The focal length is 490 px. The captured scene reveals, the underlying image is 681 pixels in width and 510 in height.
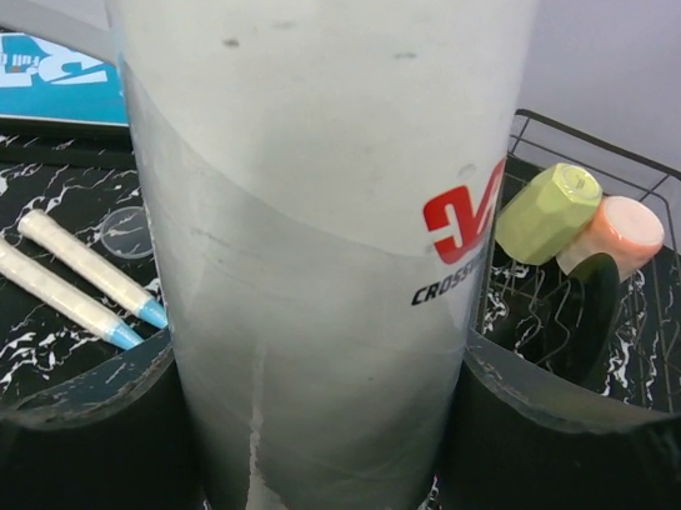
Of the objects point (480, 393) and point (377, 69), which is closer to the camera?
point (377, 69)

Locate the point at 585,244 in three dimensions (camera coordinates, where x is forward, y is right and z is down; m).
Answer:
(0.566, 0.281, -0.012)

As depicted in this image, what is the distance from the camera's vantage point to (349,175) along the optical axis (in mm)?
60

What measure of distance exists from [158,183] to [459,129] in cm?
4.3

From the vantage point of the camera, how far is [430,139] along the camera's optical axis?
61mm

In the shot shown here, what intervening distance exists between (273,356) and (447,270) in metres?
0.030

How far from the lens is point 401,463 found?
0.096 meters

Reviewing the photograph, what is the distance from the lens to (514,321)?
577mm

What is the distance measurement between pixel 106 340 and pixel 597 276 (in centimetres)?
46.6

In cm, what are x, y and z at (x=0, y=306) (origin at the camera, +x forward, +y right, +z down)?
(45.2, -32.2, 4.9)

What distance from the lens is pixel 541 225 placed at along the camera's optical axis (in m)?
0.553

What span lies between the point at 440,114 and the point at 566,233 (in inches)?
21.53

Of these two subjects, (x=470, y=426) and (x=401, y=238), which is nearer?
(x=401, y=238)

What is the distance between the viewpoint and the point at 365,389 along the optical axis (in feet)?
0.264

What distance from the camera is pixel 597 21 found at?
1.918 ft

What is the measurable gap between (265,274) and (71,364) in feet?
0.165

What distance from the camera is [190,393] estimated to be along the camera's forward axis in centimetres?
9.7

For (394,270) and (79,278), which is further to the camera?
(79,278)

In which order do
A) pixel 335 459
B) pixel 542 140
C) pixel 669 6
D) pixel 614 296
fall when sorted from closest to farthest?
pixel 335 459
pixel 614 296
pixel 669 6
pixel 542 140

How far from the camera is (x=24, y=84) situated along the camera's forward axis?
589 millimetres

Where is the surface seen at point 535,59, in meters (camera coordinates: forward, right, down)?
(0.652, 0.260, -0.262)

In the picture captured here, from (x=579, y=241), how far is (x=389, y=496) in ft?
1.786

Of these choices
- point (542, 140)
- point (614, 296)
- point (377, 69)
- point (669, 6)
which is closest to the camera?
point (377, 69)
